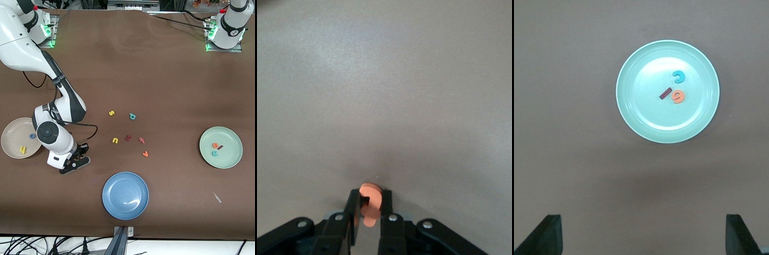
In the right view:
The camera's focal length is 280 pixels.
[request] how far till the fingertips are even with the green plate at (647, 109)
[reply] 39 centimeters ahead.
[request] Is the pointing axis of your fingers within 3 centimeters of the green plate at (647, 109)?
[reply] nope
